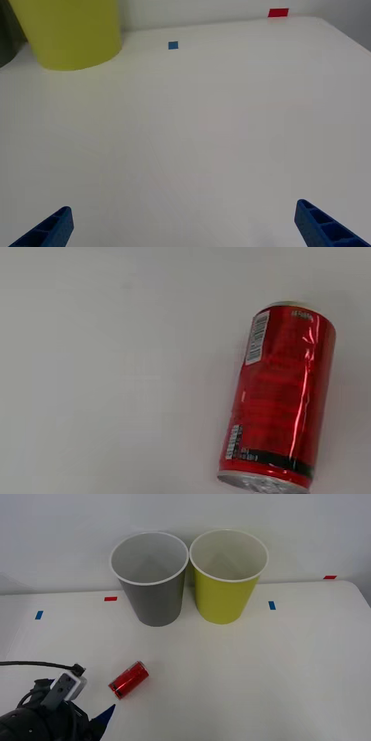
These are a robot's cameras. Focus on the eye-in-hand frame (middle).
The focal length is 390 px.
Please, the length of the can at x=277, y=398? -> 10.8cm
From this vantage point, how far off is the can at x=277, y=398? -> 20.5cm
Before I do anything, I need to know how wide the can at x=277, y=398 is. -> 5.0cm
